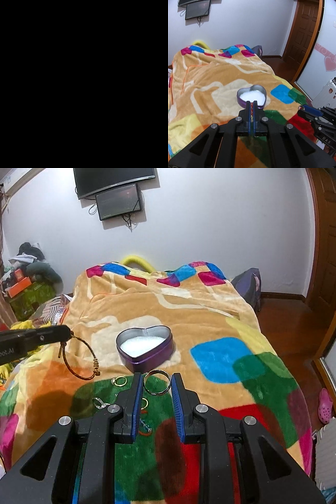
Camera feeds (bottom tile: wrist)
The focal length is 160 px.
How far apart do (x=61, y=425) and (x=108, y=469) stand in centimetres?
3.2

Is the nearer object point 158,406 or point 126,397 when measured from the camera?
point 126,397

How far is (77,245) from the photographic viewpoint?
125.3 cm

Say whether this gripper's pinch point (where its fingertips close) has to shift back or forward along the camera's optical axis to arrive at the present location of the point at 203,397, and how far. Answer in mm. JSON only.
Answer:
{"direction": "forward", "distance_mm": 58}

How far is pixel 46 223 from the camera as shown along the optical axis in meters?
1.015

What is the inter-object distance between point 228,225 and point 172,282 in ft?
3.298

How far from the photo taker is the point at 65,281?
1.496m

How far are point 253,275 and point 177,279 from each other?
0.884 m

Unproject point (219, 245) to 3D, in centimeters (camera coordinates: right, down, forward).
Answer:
(49.9, -84.0, 127.4)

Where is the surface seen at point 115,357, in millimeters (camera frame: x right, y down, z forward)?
(-98, 40, 285)

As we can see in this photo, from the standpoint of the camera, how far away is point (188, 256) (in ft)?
4.483

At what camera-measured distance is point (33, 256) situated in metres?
1.120

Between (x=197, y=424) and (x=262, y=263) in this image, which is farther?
(x=262, y=263)

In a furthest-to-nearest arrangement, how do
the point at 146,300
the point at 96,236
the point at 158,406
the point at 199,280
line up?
the point at 96,236 → the point at 199,280 → the point at 146,300 → the point at 158,406

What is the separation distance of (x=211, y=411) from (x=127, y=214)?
156.9 cm

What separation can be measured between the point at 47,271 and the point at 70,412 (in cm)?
178.0

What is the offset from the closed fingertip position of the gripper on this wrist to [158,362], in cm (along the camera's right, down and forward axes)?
(-0.5, 0.2, 12.1)

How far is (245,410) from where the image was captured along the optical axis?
0.164 metres

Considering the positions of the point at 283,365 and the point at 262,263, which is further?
the point at 262,263

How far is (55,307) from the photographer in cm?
94.1

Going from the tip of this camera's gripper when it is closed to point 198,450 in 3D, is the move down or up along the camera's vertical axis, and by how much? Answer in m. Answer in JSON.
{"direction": "down", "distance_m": 0.084}

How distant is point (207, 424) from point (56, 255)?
1971 mm

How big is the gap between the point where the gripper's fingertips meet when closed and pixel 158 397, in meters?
0.082

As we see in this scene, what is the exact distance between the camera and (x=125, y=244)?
4.243 feet

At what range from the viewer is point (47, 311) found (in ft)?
3.105

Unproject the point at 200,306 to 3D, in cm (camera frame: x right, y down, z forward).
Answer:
(8.3, -7.7, 40.3)

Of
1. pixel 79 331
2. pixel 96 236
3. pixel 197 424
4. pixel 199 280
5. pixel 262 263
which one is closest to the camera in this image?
pixel 197 424
